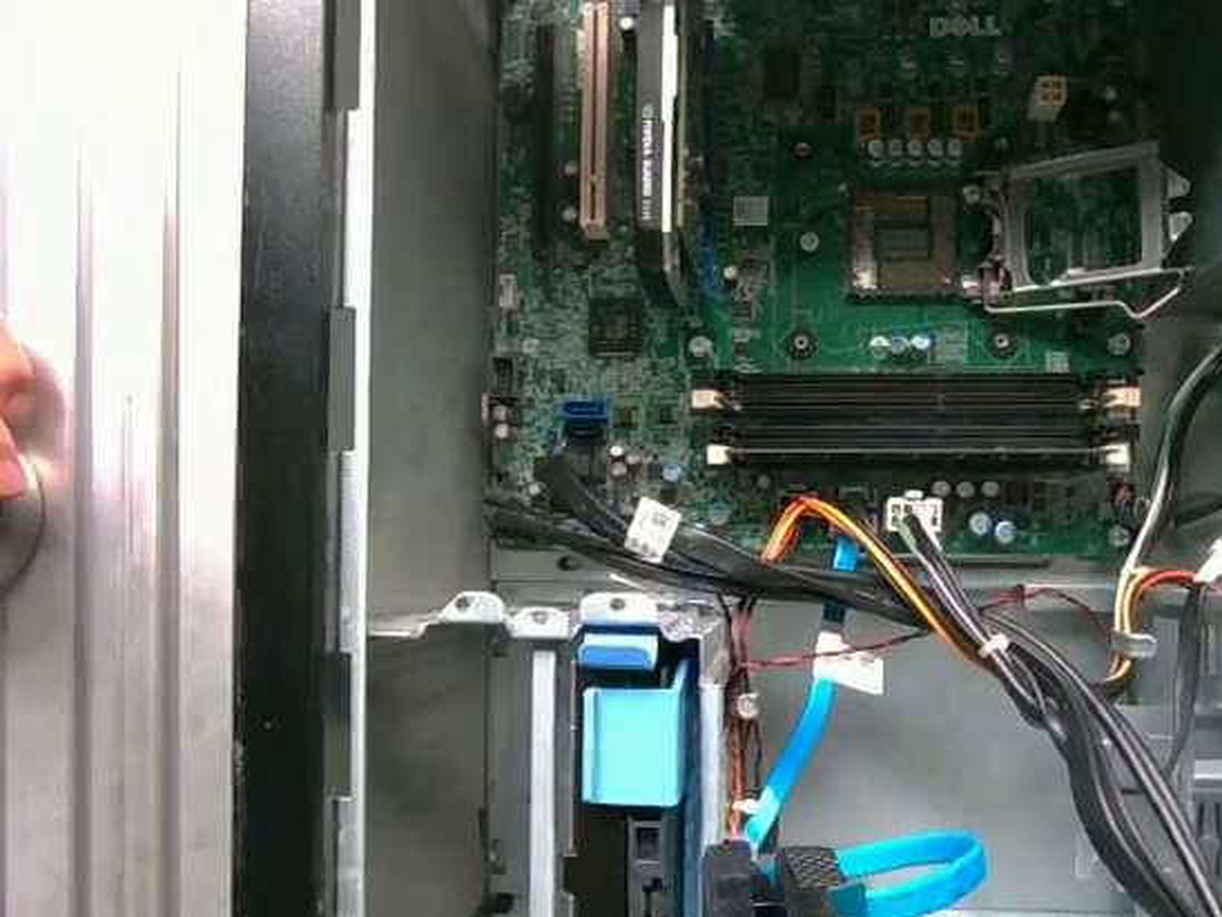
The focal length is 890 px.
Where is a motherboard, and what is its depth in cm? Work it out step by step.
Position in the image: (835, 246)
Opposite edges: (500, 259), (1176, 282)
Apparent size = √((1176 − 500)² + (282 − 259)²) = 676 px
Real size ≈ 24.8 cm
Depth = focal length × real size ÷ apparent size = 890 × 24.8 ÷ 676 = 32.7 cm
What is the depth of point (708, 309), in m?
0.342
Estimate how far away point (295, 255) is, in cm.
19.0
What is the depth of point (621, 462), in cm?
33.4
